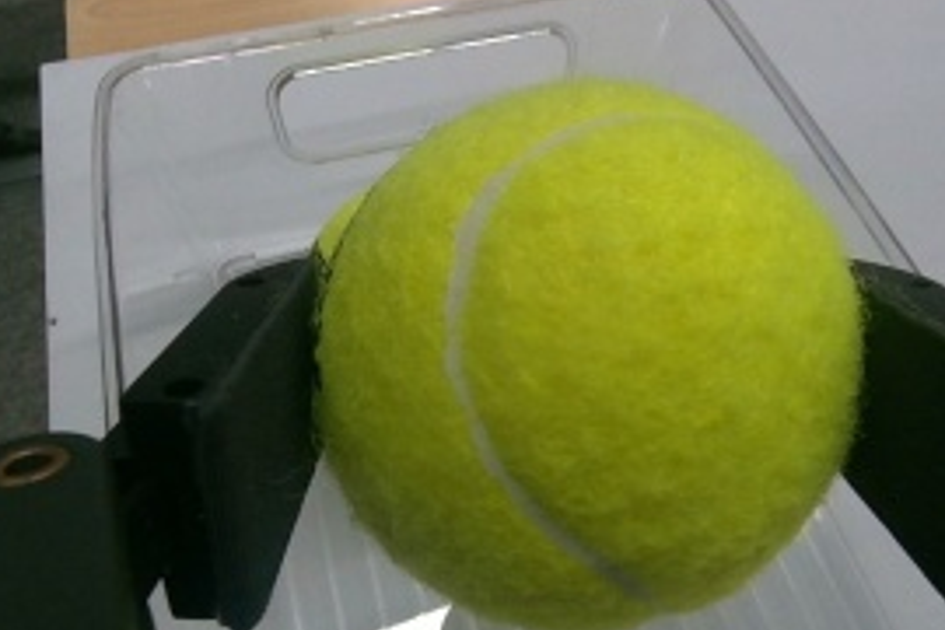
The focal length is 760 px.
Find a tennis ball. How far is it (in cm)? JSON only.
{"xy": [582, 407], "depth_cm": 8.0}
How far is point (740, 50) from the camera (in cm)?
19.6
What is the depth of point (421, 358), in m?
0.084
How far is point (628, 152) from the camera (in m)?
0.084
